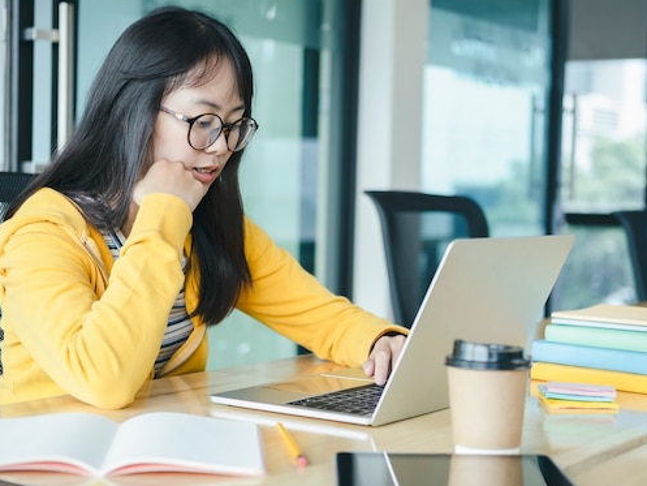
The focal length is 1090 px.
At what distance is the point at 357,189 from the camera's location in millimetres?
4030

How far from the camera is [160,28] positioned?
1.60 meters

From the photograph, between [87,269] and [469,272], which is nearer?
[469,272]

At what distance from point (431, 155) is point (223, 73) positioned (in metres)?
2.87

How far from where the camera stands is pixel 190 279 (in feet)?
5.46

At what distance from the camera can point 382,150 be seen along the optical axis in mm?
3949

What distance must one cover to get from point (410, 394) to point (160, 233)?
41cm

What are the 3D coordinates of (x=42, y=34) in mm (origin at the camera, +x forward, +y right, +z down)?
(2864, -737, -546)

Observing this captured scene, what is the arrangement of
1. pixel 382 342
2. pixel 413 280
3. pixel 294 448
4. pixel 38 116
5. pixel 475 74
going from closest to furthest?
pixel 294 448
pixel 382 342
pixel 413 280
pixel 38 116
pixel 475 74

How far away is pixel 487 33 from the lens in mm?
4702

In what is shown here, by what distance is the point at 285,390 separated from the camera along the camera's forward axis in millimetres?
1319

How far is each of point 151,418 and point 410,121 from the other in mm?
3081

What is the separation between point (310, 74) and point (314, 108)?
0.12 metres

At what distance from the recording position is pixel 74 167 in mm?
1605

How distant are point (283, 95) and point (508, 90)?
1458mm

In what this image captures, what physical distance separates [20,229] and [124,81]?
308 mm

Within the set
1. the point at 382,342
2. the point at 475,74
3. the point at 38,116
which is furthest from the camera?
the point at 475,74

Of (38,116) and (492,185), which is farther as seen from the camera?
(492,185)

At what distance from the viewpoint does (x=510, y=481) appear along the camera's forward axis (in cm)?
87

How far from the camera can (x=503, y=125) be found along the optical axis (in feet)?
15.9

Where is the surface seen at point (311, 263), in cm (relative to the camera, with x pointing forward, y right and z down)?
(397, -4, 8)

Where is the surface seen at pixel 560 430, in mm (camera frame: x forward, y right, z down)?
(1154, 250, 197)

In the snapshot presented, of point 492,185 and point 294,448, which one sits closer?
point 294,448
